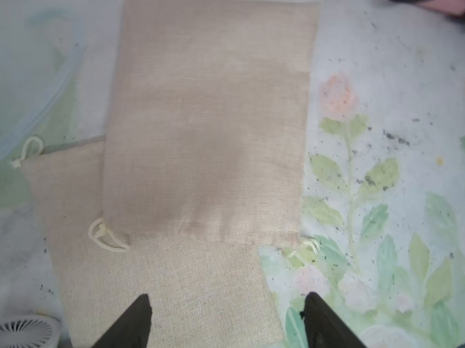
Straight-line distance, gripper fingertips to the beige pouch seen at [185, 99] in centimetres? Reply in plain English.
Looks like 19.8 cm.
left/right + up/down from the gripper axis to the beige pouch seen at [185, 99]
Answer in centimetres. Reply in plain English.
The gripper should go 4.9 cm left and 6.1 cm up.
